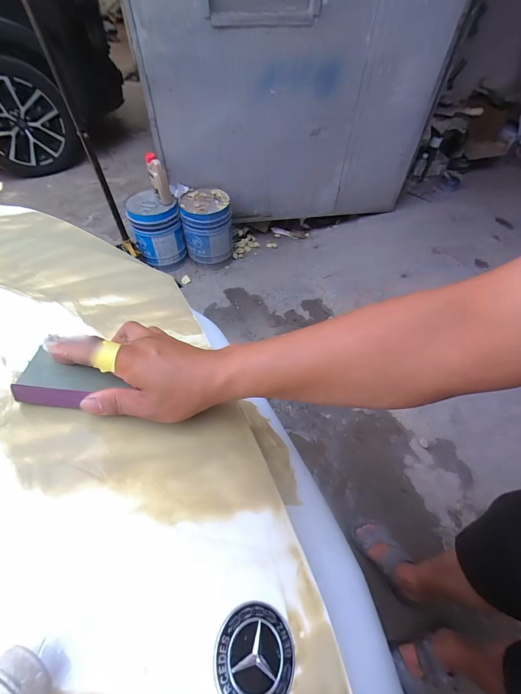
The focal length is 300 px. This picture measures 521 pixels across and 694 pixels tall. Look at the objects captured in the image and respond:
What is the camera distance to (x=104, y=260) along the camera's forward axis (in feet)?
1.579

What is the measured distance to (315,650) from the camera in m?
0.214

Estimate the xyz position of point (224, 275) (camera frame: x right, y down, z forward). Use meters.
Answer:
(-0.204, -0.406, 1.711)

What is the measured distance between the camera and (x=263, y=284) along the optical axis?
1.677 meters

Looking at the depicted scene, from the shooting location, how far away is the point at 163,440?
280mm

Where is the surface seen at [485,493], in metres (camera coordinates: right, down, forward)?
(0.768, 0.501, 1.034)

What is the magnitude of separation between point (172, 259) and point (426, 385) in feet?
5.352

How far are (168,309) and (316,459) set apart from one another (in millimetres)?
871

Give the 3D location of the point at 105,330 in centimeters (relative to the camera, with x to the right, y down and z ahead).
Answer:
(-18.4, -2.0, 36.0)

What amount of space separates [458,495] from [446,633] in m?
0.410

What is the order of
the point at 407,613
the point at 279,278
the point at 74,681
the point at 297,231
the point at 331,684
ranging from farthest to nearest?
the point at 297,231
the point at 279,278
the point at 407,613
the point at 331,684
the point at 74,681

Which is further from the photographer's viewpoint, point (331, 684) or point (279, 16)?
point (279, 16)

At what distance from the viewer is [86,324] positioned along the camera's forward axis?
35.9 centimetres

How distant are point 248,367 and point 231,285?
4.788ft

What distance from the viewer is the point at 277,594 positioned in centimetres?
23.0

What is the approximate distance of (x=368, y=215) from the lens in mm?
1919

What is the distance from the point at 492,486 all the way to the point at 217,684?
3.982ft

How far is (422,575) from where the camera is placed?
30.82 inches

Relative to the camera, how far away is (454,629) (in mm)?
804

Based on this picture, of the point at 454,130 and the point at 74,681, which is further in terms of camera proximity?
the point at 454,130

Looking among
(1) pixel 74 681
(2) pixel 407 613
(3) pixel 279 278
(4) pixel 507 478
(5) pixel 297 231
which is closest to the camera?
(1) pixel 74 681

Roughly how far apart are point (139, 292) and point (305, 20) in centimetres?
132.5

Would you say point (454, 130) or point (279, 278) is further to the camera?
point (454, 130)
